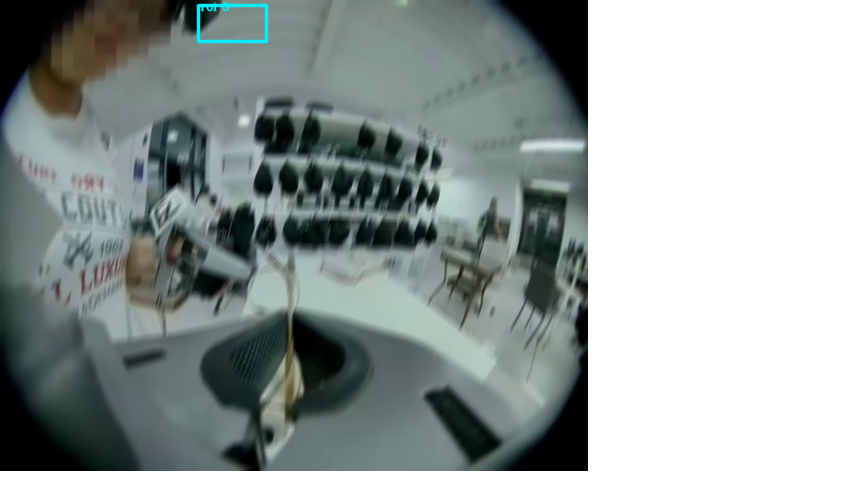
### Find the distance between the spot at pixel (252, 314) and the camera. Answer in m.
0.358 m

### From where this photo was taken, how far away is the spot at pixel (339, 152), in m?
1.129 m

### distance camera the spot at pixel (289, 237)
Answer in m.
1.040 m

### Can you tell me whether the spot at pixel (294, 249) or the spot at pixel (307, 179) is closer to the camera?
the spot at pixel (307, 179)

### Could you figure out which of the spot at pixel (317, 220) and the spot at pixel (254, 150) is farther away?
the spot at pixel (254, 150)

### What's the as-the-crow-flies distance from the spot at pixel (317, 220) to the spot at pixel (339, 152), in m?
0.697 m

